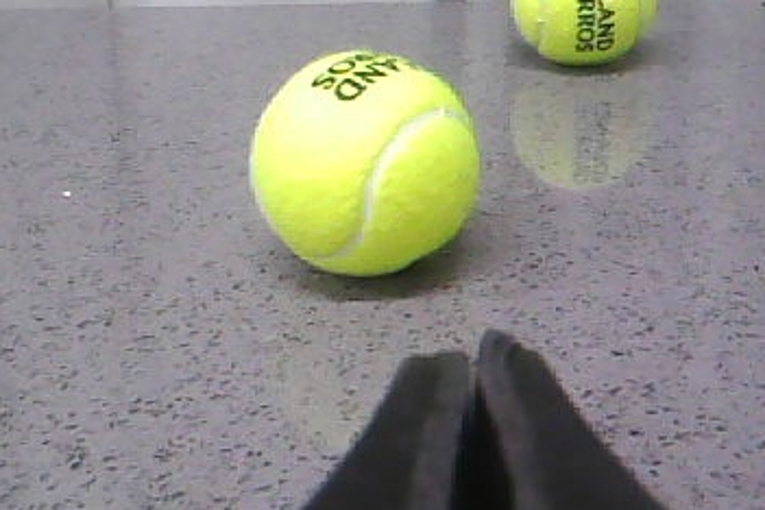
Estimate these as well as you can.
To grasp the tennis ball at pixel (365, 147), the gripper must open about 3 in.
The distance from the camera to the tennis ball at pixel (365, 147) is 12 in.
